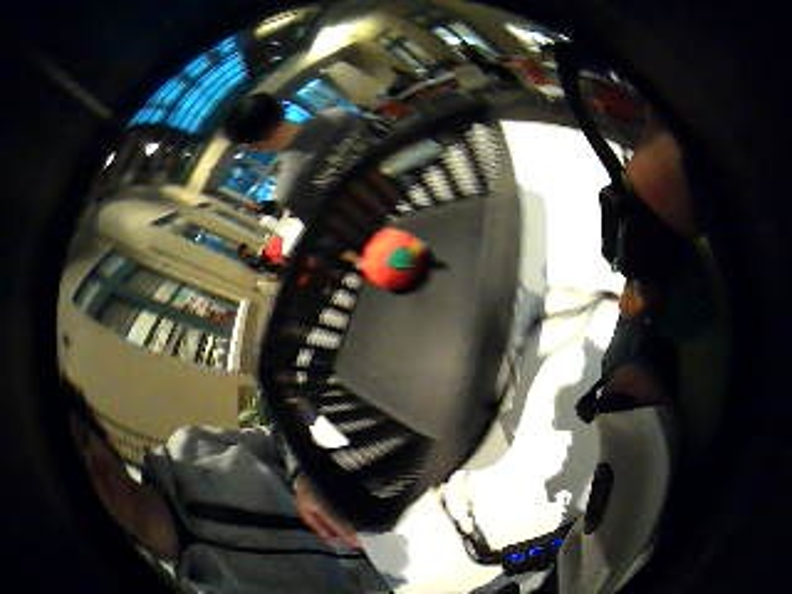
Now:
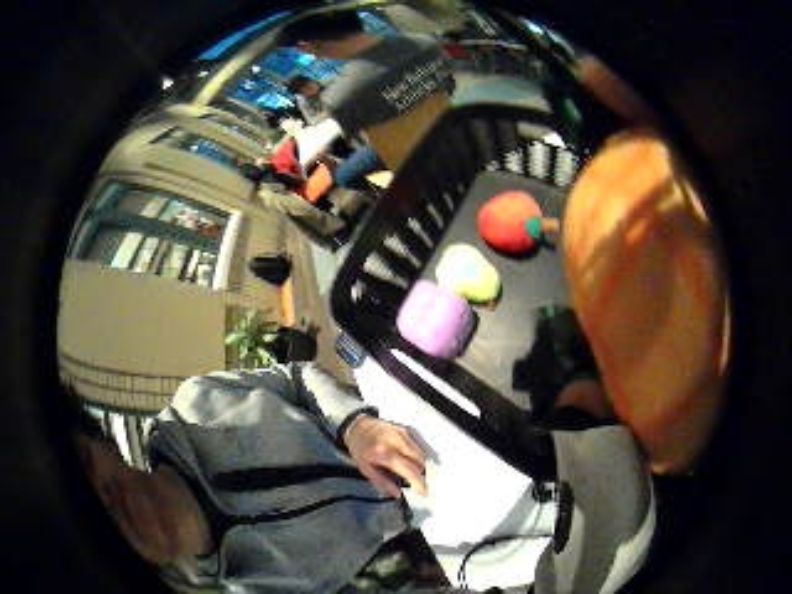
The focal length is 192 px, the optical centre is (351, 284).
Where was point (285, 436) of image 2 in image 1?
[251, 485]
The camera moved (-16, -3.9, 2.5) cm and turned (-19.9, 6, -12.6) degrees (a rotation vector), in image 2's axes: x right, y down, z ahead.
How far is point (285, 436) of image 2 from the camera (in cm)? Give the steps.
Same point in image 1: (251, 485)
Lens distortion: too large to triangulate
Depth: about 27.0 cm
